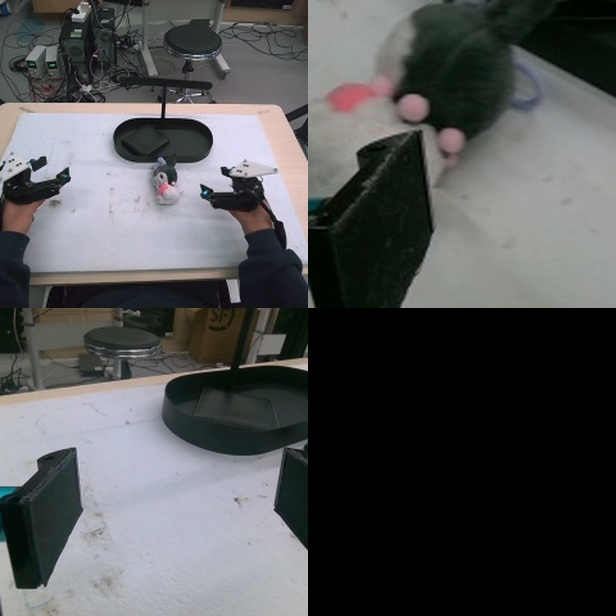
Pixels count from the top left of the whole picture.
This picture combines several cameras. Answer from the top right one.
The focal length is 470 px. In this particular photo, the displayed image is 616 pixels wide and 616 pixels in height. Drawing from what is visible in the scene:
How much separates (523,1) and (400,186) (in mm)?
120

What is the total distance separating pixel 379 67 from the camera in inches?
7.78

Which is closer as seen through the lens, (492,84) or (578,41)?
(492,84)

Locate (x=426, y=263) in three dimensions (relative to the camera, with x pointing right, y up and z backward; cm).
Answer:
(-1.3, -4.4, -18.8)

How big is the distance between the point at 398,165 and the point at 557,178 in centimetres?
12.3

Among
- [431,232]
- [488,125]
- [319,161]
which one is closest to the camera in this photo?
[431,232]

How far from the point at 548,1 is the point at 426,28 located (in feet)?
0.166

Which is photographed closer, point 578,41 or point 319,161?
point 319,161

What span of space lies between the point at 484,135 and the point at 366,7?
0.468ft

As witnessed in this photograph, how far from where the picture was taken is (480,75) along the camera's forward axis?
0.607 feet

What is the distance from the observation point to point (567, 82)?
0.252 m

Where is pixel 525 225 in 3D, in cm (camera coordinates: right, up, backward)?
(2.7, -3.0, -19.4)

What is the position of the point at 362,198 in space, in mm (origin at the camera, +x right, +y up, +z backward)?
(-16, -8, -84)

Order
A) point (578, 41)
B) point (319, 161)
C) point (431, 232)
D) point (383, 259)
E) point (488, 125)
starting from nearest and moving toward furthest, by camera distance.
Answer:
point (383, 259)
point (431, 232)
point (319, 161)
point (488, 125)
point (578, 41)

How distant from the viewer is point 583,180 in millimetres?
205

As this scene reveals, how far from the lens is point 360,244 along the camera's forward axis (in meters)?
0.082

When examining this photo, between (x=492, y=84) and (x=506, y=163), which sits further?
(x=506, y=163)

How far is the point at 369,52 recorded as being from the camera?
289 mm

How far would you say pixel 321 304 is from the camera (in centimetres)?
7.8

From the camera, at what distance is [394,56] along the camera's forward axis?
0.622ft

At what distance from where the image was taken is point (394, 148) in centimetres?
10.0

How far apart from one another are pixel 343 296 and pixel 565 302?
112 millimetres

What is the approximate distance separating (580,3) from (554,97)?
0.244ft
